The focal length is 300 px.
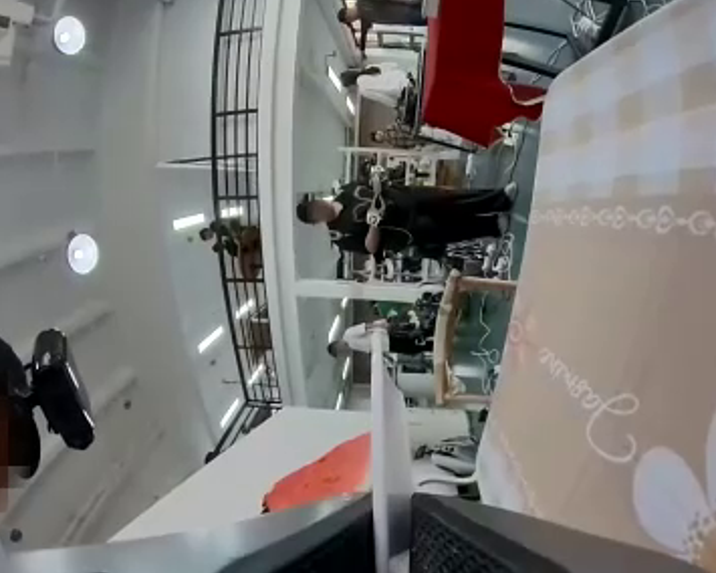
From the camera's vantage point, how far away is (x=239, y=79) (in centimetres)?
419.2

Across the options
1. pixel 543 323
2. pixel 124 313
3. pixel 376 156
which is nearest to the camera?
pixel 543 323

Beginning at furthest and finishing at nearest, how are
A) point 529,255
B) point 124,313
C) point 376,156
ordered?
point 124,313 > point 376,156 > point 529,255

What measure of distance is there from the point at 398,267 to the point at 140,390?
5.554 meters

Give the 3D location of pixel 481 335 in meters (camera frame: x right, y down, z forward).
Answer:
(1.096, 0.420, 2.571)

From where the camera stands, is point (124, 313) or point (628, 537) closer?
point (628, 537)

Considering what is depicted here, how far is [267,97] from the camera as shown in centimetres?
406.9

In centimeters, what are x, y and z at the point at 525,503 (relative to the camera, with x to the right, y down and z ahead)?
(19.7, 25.5, 27.3)

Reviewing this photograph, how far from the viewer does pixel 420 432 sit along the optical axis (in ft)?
8.114

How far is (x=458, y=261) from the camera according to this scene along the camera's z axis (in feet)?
8.636

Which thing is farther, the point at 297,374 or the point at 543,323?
the point at 297,374

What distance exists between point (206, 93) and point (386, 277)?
4083 millimetres

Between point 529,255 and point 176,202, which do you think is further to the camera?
point 176,202

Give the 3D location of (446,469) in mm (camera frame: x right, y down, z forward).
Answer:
(722, 1512, 2186)

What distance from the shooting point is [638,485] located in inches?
5.04

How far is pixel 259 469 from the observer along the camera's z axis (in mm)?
2643

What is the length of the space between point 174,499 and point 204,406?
4347 millimetres

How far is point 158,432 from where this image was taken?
18.595 feet

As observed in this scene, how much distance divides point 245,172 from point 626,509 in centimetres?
533.9

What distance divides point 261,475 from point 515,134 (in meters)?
3.682

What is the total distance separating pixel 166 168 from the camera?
5178 mm

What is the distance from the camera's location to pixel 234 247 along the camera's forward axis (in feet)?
16.898

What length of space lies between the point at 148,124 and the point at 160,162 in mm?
682
